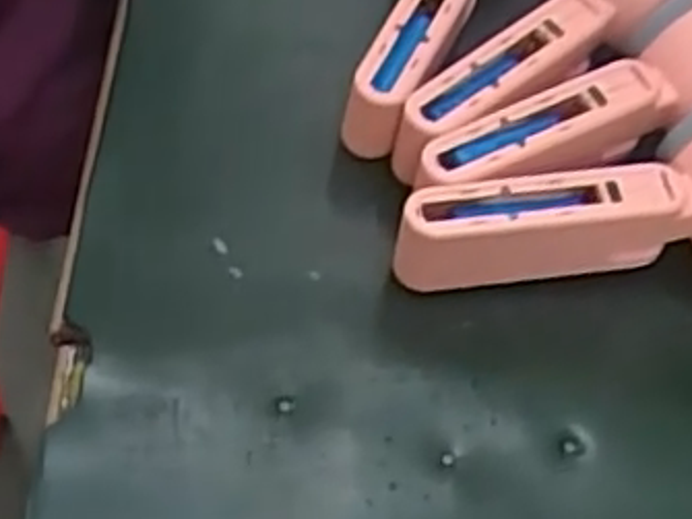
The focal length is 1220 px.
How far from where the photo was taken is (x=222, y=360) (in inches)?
17.62

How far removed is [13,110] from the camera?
2.502 ft

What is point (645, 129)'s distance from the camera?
48.8 centimetres

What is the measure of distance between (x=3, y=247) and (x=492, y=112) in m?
0.65

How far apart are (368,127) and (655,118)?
11.0cm

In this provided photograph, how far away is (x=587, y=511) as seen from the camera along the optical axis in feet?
1.44

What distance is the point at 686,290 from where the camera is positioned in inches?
19.09

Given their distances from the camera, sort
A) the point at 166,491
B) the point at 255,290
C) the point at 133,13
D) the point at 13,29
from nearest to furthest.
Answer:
the point at 166,491
the point at 255,290
the point at 133,13
the point at 13,29

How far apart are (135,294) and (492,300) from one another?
5.33 inches

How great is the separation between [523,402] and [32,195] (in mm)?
474

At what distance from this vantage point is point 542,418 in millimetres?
450

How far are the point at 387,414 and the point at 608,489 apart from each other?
0.269 feet

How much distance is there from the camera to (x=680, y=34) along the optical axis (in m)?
0.50

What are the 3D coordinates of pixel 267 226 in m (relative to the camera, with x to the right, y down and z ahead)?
(-0.031, -0.013, 0.478)

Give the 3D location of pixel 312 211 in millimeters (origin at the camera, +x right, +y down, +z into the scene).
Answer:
(-13, -19, 486)

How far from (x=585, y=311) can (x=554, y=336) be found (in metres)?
0.02

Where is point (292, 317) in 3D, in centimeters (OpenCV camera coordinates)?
(-2.0, 2.2, 45.9)

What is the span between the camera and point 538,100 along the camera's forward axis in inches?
18.88

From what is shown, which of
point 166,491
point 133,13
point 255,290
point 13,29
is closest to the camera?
point 166,491

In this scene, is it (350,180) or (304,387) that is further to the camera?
(350,180)

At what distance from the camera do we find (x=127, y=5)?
1.772ft

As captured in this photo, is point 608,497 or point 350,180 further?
point 350,180
